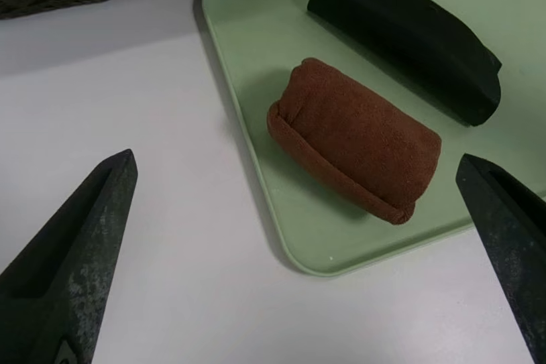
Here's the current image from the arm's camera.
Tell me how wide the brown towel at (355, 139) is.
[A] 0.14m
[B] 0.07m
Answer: B
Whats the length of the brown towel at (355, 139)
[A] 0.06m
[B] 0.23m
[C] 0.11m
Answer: C
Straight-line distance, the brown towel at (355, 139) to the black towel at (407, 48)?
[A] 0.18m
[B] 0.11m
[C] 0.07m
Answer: B
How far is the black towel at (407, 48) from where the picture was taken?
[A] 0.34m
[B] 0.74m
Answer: A
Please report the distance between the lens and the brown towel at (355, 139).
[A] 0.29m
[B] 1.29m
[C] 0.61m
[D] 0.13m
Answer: A
